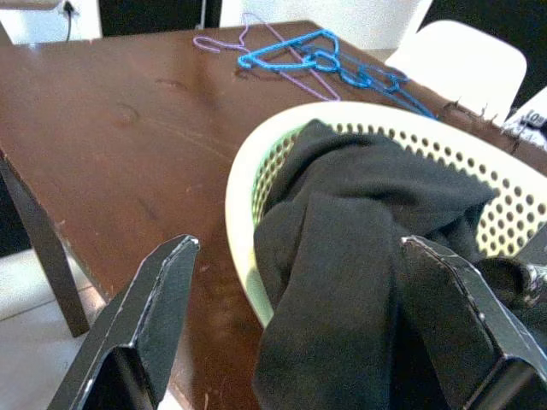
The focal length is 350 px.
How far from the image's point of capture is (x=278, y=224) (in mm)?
161

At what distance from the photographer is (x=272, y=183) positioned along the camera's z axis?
0.820 feet

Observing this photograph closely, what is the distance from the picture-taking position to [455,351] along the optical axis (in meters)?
0.077

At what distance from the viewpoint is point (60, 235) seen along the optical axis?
27.7 cm

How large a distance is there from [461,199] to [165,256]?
0.531 feet

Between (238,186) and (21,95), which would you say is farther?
(21,95)

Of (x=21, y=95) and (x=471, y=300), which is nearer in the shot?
(x=471, y=300)

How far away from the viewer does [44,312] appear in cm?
88.0

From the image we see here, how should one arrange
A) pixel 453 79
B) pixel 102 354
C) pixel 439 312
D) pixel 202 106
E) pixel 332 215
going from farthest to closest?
pixel 453 79
pixel 202 106
pixel 332 215
pixel 439 312
pixel 102 354

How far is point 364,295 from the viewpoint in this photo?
4.72 inches

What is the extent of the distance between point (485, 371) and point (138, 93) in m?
0.459

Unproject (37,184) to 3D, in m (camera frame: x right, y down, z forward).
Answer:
(-0.208, -0.017, 0.304)

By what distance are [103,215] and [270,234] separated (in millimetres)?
197

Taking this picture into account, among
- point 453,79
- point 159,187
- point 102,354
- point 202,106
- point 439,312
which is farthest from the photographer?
point 453,79

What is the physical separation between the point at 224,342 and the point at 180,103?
314 mm

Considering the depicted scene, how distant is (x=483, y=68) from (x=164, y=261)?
890 mm

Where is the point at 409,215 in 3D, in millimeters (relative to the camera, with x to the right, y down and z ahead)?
(68, 6, 175)

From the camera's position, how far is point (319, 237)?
5.50 inches

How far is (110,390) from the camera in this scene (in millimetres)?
63

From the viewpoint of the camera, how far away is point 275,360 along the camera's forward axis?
0.110 metres

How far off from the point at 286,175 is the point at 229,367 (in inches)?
5.13

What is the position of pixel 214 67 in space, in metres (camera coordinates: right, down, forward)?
(-0.091, -0.208, 0.532)

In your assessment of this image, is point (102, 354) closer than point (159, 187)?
Yes
